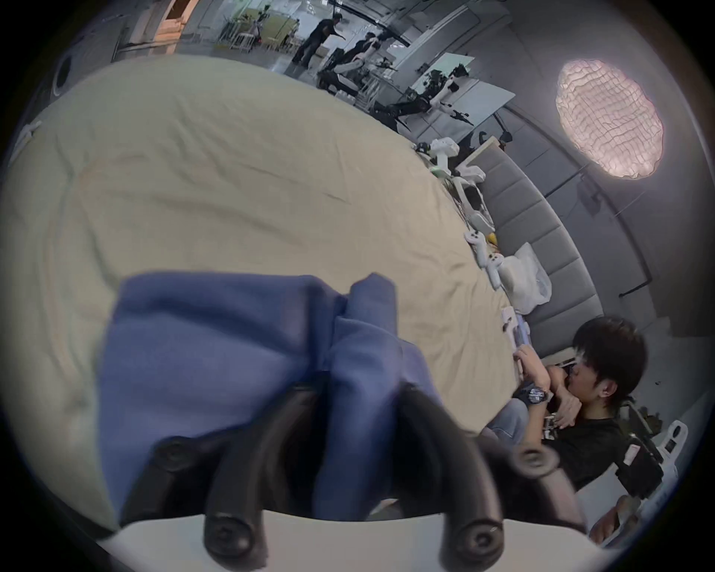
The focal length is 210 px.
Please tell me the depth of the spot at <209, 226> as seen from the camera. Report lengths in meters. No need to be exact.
0.15m

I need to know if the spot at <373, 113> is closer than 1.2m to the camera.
No

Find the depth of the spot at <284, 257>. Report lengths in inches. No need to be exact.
7in

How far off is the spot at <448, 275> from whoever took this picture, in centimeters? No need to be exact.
38cm

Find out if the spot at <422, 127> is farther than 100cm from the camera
Yes

